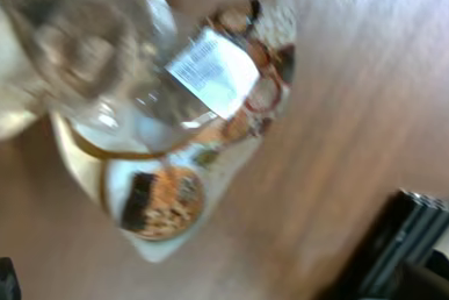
Q1. Say whether the arm needs to shift left or right to align with the beige snack bag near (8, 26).
A1. left

Q2. Up or down, in the image from the gripper's camera, to point the fingers at the beige snack bag?
A2. up

Q3. Forward distance along the tool axis, fingertips to the beige snack bag? (in centimeters) Roughly is fine. Digits only.
A3. 9

